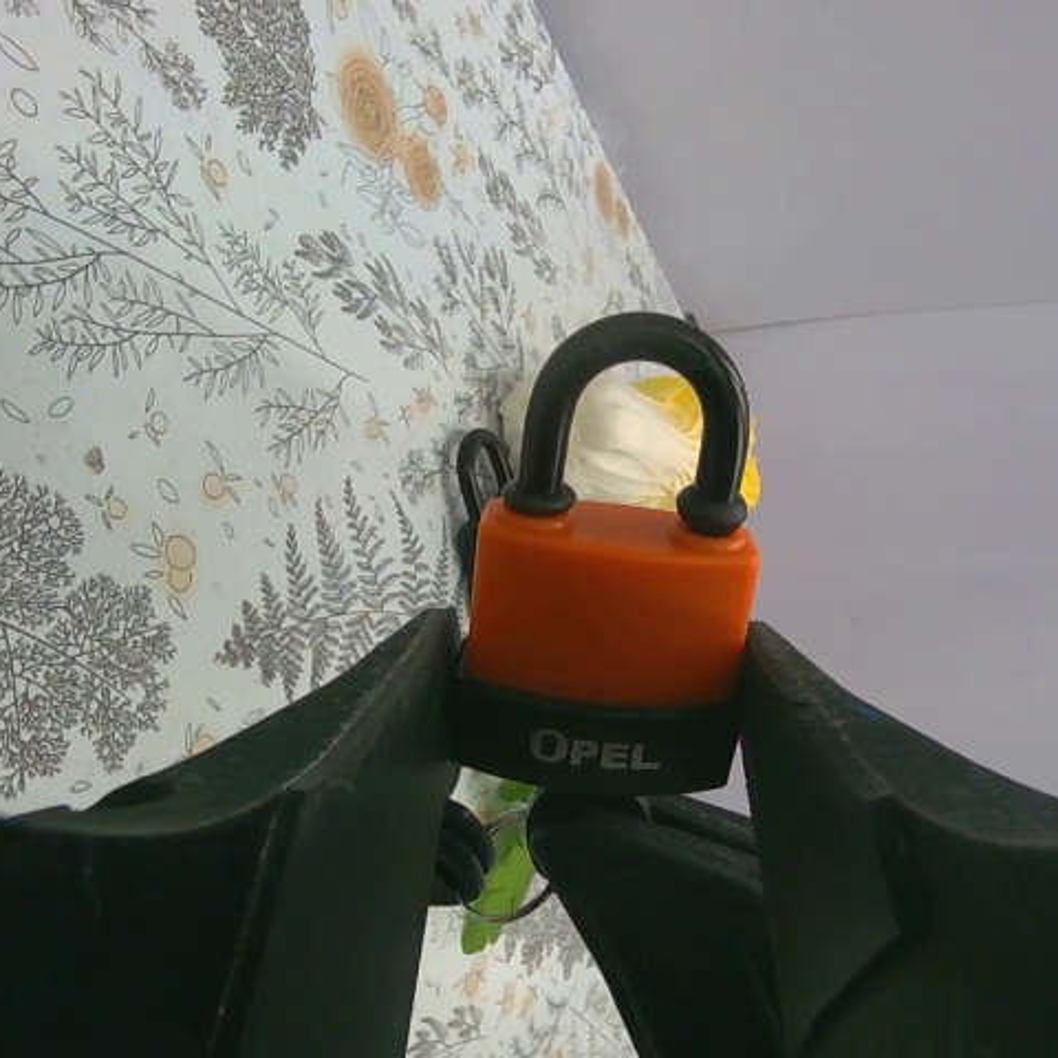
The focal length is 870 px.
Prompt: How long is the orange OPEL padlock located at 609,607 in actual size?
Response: Approx. 0.071 m

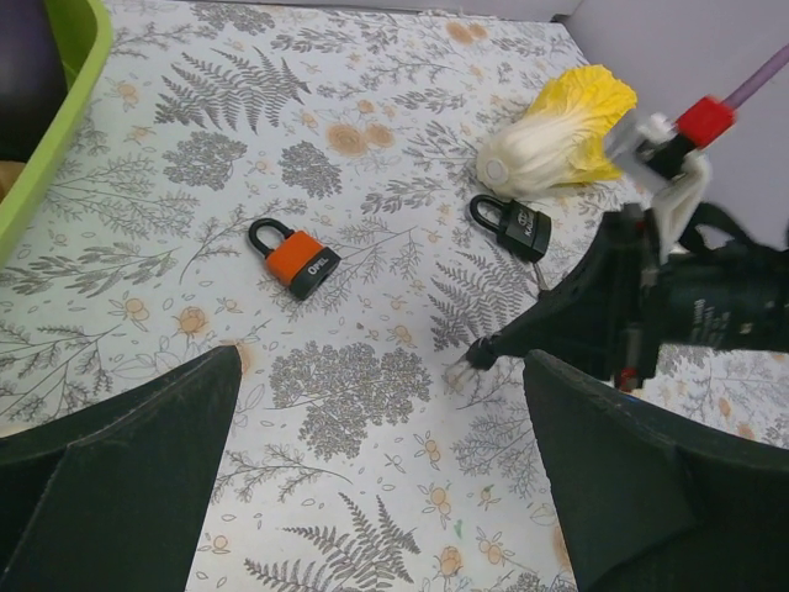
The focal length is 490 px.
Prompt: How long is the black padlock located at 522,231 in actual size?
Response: Approx. 0.086 m

